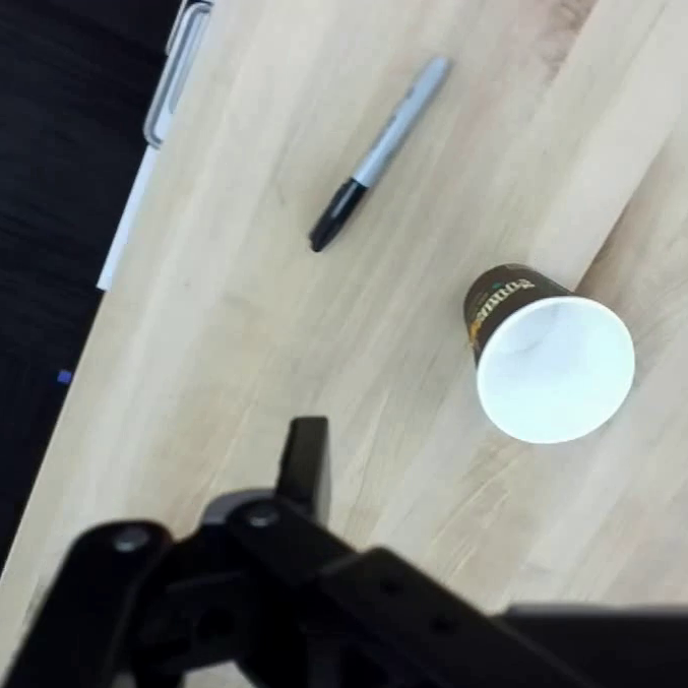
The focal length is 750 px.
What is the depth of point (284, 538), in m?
0.11
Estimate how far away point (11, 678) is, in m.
0.08
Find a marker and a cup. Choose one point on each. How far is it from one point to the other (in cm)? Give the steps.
Marker: at (381, 151), depth ≈ 44.2 cm
Cup: at (552, 360), depth ≈ 48.3 cm
Offset across the image ≈ 16.5 cm
Depth offset = 48.3 - 44.2 = 4.1 cm
Total distance = sqrt(offset across the image^2 + depth offset^2) = sqrt(16.5^2 + 4.1^2) = 17.0 cm
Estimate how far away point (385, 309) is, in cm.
49.6
